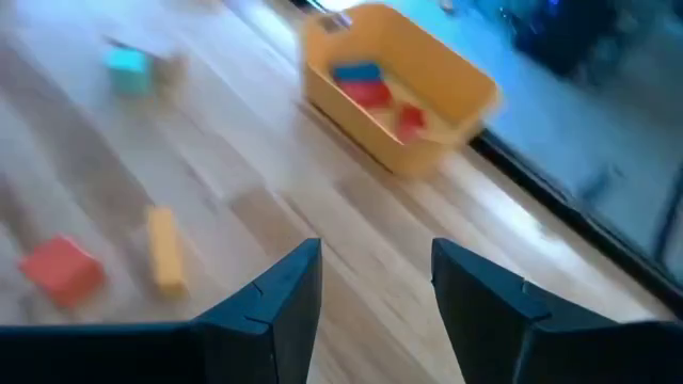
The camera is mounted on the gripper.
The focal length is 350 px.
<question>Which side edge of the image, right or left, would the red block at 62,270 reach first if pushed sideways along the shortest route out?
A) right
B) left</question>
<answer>B) left</answer>
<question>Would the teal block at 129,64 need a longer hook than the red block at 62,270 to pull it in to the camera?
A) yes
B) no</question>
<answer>A) yes</answer>
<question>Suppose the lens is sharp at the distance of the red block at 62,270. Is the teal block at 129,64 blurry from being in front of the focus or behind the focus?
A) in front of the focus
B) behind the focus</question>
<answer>B) behind the focus</answer>
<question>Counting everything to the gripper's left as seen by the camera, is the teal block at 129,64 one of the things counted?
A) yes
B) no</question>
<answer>A) yes</answer>
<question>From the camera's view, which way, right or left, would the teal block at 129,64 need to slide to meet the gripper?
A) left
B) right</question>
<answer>B) right</answer>
